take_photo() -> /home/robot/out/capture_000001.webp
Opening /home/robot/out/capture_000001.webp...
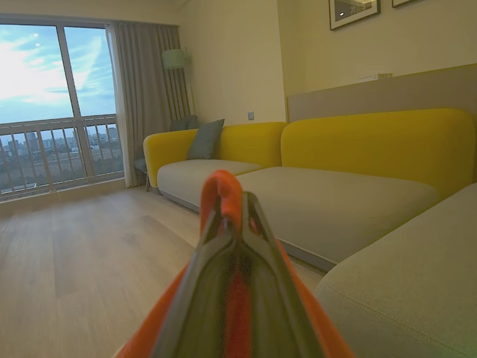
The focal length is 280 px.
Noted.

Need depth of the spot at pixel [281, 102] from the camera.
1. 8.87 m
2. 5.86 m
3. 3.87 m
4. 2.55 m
4
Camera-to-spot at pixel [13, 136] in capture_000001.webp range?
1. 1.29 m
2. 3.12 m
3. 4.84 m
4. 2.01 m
2
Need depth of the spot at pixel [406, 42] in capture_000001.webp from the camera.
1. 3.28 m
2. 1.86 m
2
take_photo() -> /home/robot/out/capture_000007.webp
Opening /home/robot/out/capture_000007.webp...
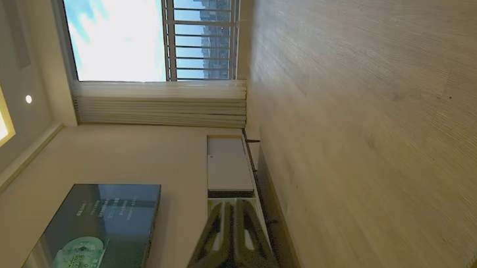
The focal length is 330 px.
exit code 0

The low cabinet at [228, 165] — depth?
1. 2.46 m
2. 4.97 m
1
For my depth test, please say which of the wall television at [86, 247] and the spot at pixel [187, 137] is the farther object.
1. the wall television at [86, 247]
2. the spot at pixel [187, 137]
2
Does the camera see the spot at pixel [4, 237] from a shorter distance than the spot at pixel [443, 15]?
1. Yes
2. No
2
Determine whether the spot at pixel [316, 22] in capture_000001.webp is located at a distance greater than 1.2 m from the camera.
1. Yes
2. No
1
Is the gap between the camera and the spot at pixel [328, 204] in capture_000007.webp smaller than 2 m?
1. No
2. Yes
2
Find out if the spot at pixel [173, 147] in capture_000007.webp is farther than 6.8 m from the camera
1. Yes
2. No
2
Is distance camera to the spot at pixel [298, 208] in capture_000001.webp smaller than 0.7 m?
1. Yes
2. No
2
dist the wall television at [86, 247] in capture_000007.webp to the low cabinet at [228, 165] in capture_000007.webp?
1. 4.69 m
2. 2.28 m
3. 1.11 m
3
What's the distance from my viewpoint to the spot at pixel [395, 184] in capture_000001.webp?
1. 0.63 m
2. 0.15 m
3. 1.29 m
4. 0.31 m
3
